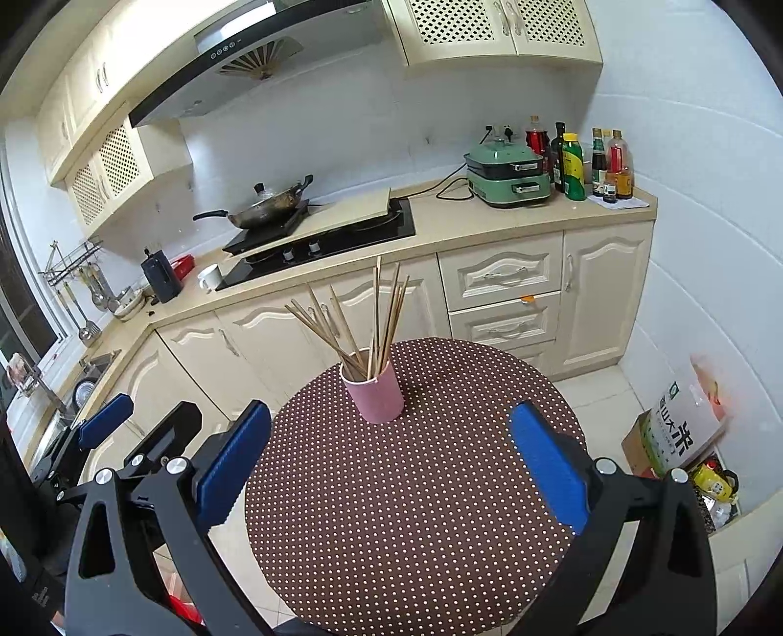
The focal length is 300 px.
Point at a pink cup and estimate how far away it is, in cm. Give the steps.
Pixel: (379, 400)
Endpoints: (352, 397), (397, 382)
Apparent span = sqrt((397 - 352)^2 + (397 - 382)^2) = 47 px
Actual span ≈ 7.6 cm
Depth = focal length * actual span / apparent span = 300 * 7.6 / 47 = 48.5 cm
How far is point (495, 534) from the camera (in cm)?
29.7
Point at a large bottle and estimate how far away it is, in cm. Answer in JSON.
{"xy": [556, 147], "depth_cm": 82.9}
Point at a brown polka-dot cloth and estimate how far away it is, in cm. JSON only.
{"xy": [417, 524], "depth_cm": 34.0}
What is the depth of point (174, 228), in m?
1.321
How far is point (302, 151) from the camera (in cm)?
114.8
